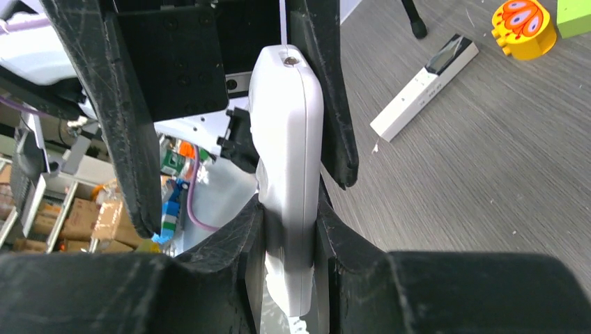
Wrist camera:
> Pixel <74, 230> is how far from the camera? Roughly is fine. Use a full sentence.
Seen from the camera, pixel <74, 230> lies at a depth of 128 in.
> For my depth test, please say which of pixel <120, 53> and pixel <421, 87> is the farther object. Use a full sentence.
Of the pair pixel <120, 53> and pixel <421, 87>, the one farther out is pixel <421, 87>.
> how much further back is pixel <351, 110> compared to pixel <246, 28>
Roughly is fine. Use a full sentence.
Taking pixel <246, 28> as the reference, pixel <351, 110> is farther away by 14 in.
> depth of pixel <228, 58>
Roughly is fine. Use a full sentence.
The camera is separated from pixel <228, 58> by 6 in.
